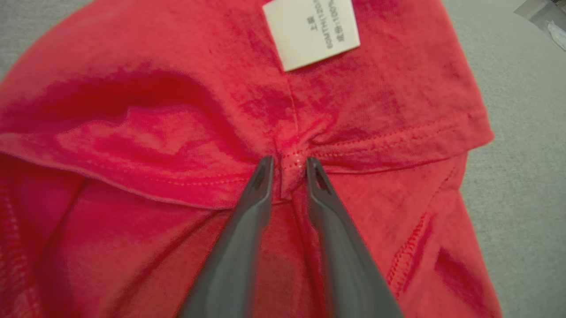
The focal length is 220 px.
The camera's distance to the surface at (387,189) comes out to 10 cm.
Between the garment at (177,111) and the surface at (387,189), the distance is 10 cm.
The surface at (270,129) lies at roughly 10 cm from the camera.
